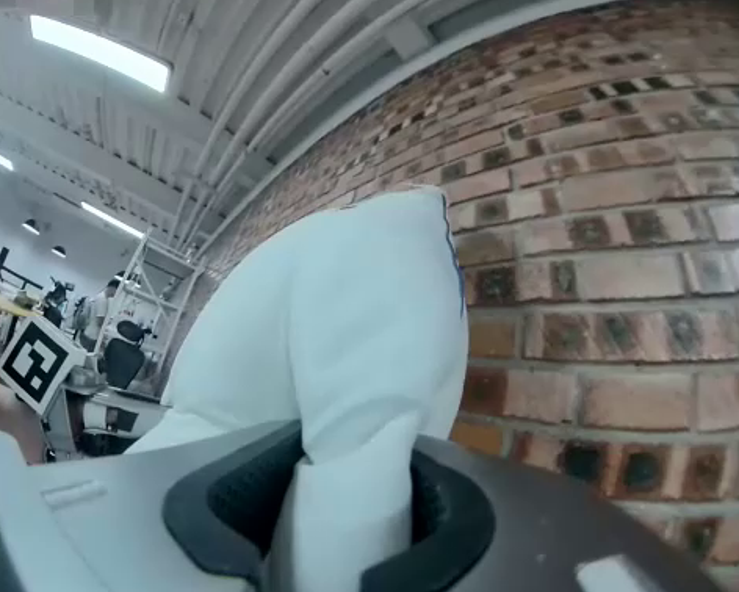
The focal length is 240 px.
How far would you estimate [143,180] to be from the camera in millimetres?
2120

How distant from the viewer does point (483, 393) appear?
0.766 feet

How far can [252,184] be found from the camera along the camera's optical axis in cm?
190.8

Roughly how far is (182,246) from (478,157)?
4453 mm

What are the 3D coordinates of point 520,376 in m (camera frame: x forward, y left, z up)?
(0.218, -0.156, -0.080)

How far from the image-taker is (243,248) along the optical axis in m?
1.152

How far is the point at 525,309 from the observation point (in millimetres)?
244

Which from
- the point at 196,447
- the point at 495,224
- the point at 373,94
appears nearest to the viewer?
the point at 196,447

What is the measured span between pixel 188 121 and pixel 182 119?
0.185ft

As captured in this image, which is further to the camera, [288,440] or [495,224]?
[495,224]

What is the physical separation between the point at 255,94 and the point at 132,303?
2.102 meters

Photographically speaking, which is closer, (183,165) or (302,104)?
(302,104)

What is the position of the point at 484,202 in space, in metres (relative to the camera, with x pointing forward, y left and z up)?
(0.337, -0.176, 0.140)

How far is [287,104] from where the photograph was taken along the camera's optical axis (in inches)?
41.33

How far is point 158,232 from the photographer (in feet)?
10.232

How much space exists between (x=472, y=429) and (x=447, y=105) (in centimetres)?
70.1

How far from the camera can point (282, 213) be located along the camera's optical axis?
93.9 cm
